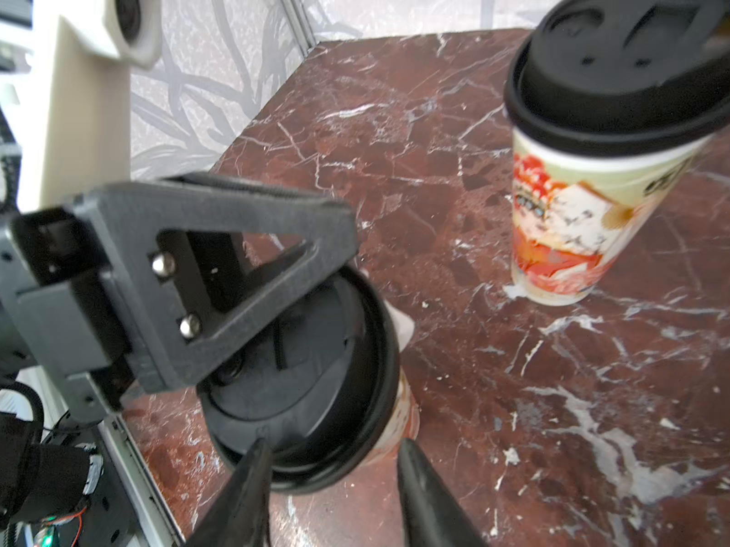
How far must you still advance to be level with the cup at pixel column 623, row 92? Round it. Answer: 7 cm
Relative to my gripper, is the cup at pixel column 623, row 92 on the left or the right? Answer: Right
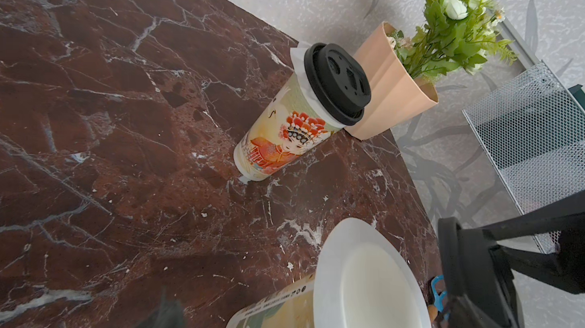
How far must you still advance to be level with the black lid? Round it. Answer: 21 cm
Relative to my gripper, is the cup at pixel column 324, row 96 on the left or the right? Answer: Right
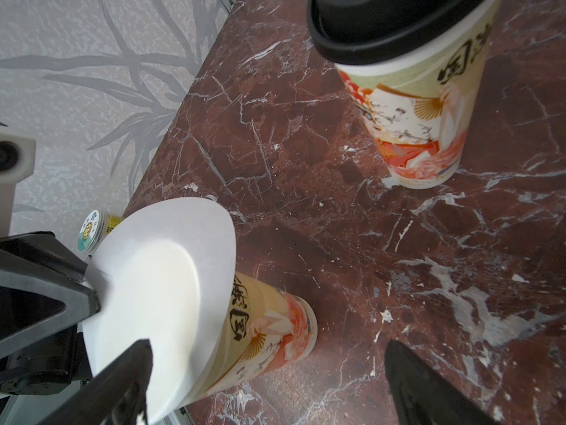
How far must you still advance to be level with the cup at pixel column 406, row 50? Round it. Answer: 6 cm
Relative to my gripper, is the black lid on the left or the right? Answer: Right
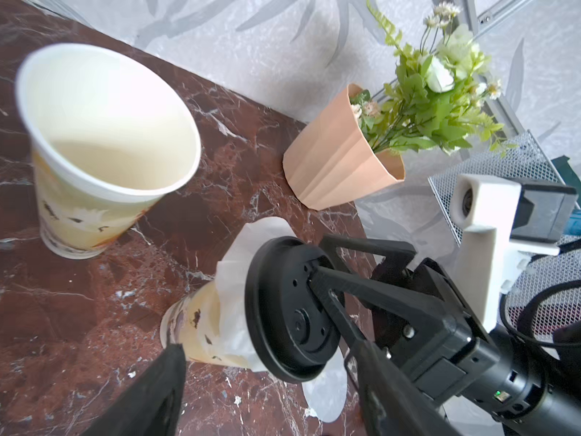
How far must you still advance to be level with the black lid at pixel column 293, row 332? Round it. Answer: 4 cm
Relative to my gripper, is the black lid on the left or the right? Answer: Right
